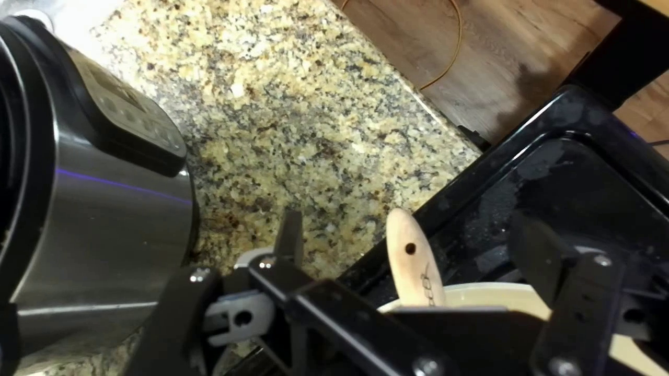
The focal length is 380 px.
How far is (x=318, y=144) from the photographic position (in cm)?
36.4

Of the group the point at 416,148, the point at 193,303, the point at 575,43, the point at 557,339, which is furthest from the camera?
the point at 575,43

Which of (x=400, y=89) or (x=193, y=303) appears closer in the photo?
(x=193, y=303)

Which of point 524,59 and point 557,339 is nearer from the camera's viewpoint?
point 557,339

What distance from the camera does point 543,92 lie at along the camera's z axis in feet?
3.96

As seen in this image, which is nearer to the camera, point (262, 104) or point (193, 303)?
point (193, 303)

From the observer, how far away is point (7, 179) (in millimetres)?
184

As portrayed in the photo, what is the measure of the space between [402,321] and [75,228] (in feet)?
0.65

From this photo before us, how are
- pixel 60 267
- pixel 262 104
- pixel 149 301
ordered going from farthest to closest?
pixel 262 104, pixel 149 301, pixel 60 267

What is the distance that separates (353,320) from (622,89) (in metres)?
0.57

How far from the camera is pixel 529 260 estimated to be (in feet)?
0.48

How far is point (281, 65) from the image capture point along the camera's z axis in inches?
15.22

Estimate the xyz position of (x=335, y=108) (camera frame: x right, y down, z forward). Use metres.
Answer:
(-0.002, -0.077, 0.369)

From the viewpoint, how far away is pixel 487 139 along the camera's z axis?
1.21 metres

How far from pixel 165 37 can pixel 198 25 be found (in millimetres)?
39

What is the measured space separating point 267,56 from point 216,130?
0.09m

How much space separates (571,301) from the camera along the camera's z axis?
91 millimetres

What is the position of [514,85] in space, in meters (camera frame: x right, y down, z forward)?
(0.566, -0.329, 1.226)

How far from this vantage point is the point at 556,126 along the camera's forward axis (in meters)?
0.28

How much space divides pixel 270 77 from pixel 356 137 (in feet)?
0.36

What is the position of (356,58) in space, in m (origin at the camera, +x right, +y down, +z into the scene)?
(0.019, -0.128, 0.376)

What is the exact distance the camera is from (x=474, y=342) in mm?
87

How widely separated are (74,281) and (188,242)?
106 millimetres
